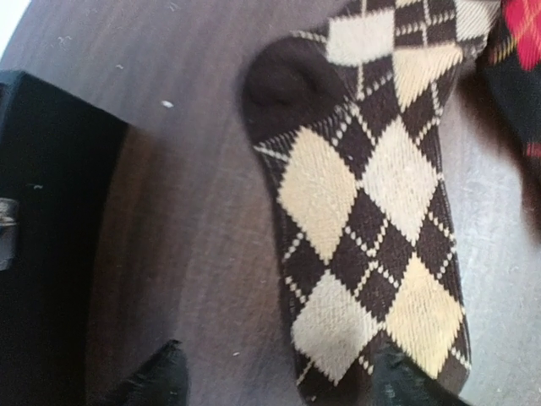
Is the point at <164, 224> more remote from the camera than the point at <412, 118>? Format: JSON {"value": true}
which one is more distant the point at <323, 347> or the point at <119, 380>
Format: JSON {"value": "point at <119, 380>"}
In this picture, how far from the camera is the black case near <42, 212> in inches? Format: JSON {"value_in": 3.8}
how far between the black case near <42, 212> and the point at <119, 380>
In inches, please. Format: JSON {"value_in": 4.3}
